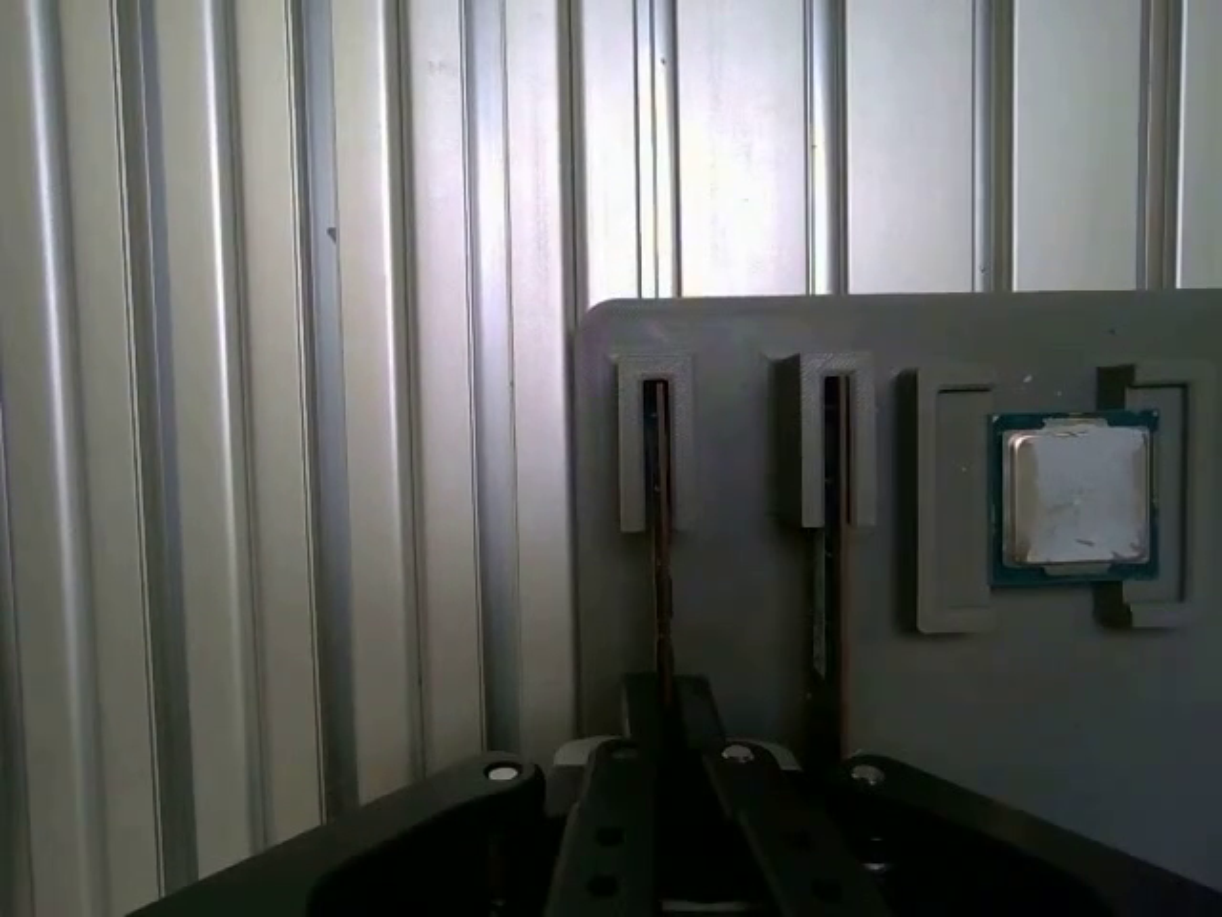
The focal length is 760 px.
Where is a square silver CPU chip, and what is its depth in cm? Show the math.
Position in the image: (1075, 501)
Endpoints: (1074, 415), (1074, 575)
Size in pixels = 575 - 415 = 160 px
True size ≈ 3.5 cm
Distance = focal length * true size / size in pixels = 760 * 3.5 / 160 = 16.6 cm
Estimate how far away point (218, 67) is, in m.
0.17
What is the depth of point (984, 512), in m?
0.16
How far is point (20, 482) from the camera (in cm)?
17.6
